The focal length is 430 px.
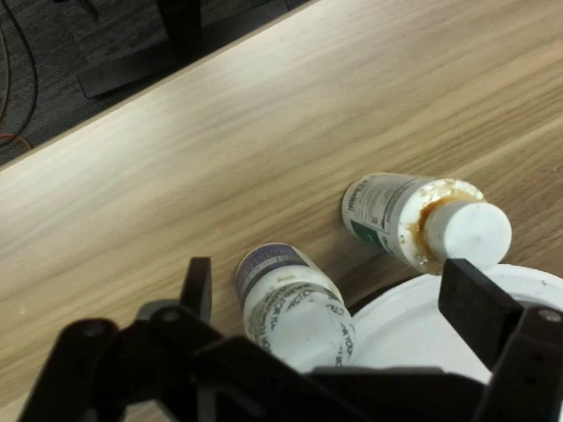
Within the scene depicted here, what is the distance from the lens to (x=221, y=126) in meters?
0.240

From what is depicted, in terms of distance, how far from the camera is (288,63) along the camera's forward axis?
0.792ft

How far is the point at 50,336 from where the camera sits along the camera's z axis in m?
0.237

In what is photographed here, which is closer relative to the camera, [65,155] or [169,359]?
[169,359]

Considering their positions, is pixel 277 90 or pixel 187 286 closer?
pixel 187 286

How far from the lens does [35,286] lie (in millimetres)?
233

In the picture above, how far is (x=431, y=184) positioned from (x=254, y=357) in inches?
4.77

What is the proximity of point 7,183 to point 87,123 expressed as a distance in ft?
0.180

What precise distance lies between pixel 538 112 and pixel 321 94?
131 mm

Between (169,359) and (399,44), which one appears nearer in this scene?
(169,359)

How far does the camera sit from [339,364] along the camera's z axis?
17.7cm

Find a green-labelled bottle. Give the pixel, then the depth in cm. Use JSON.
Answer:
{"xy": [385, 211], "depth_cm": 19.6}

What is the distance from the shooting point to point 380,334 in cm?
26.0

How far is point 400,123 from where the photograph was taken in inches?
10.08

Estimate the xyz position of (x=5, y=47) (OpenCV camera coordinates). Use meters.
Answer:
(-0.775, -0.462, 1.154)

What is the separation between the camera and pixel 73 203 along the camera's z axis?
23.1 cm

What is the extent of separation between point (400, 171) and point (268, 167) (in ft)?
0.257

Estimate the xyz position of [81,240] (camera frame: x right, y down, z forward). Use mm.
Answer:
(-113, 16, 234)
